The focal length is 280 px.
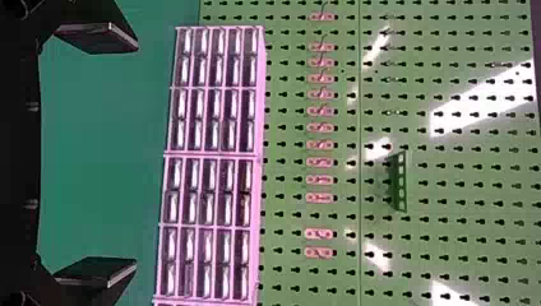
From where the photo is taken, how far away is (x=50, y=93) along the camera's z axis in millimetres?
346

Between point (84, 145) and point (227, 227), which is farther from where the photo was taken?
point (227, 227)

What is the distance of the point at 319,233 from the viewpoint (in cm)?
75.9

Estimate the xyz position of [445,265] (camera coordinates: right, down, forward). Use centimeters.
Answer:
(46.3, 29.4, 72.5)

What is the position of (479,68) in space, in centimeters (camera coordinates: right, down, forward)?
(60.3, -25.5, 79.3)

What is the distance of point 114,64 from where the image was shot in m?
0.466

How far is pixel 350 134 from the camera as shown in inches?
31.18

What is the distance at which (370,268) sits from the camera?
2.421 feet

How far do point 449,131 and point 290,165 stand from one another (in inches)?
18.18

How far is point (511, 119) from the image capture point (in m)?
0.769

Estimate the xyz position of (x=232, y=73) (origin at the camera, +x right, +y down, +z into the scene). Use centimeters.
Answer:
(-9.6, -20.4, 68.1)

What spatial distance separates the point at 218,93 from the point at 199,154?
6.16 inches

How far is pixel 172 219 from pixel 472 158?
810mm

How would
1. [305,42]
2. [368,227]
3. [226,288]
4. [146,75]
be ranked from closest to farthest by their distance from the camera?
[146,75] → [226,288] → [368,227] → [305,42]

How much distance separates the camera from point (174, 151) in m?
0.658

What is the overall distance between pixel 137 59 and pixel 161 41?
0.119m

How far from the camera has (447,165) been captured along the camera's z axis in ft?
2.503

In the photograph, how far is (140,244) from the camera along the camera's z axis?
562 mm

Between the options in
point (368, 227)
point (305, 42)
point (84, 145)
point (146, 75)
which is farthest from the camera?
point (305, 42)

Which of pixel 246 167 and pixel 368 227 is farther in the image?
pixel 368 227

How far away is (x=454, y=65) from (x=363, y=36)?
28.3 centimetres

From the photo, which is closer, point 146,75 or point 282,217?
point 146,75

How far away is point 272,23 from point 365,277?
0.787m
